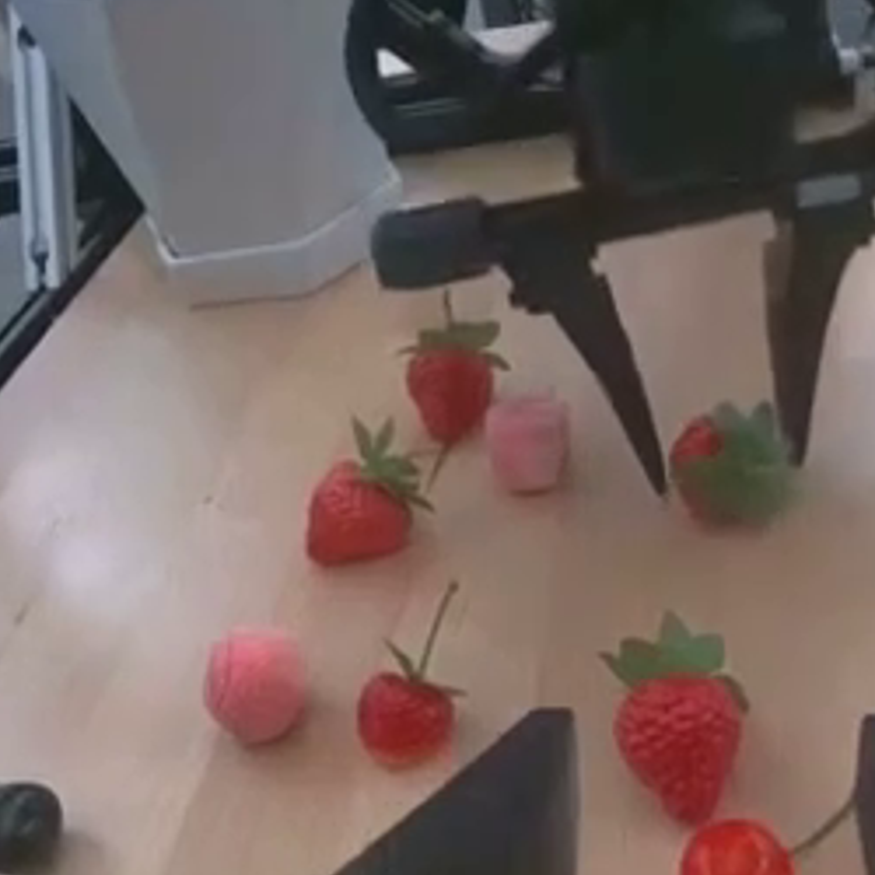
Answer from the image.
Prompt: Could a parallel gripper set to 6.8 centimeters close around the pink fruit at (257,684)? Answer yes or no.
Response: Yes

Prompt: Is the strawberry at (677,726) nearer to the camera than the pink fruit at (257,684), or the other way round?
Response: The strawberry is in front.

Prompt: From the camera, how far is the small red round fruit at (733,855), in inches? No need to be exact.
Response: I'd say 10 inches.

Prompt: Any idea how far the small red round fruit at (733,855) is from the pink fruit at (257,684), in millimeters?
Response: Roughly 146 millimeters.

